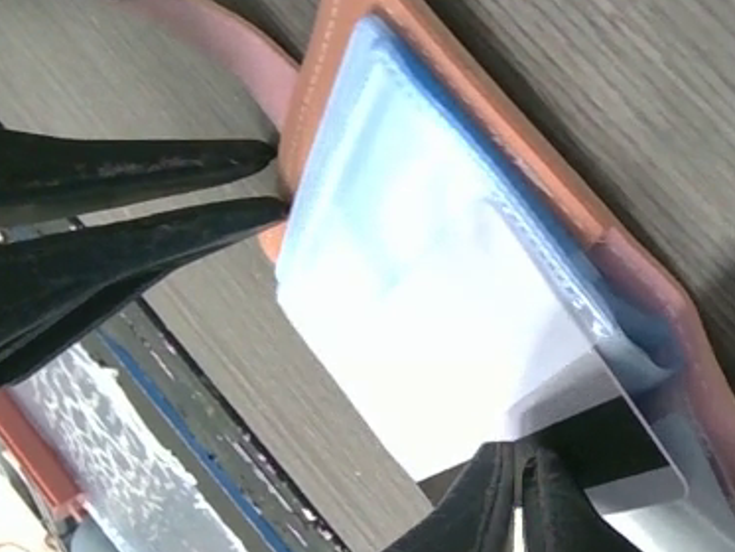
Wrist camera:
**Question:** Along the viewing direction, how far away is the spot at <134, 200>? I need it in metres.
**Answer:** 0.184 m

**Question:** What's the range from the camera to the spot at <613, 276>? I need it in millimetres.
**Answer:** 120 mm

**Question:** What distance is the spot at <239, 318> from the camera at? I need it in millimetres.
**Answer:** 267 mm

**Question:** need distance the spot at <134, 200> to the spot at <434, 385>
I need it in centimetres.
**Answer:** 7.1 cm

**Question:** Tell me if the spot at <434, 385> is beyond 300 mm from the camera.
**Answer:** No

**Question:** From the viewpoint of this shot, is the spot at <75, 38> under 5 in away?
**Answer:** No

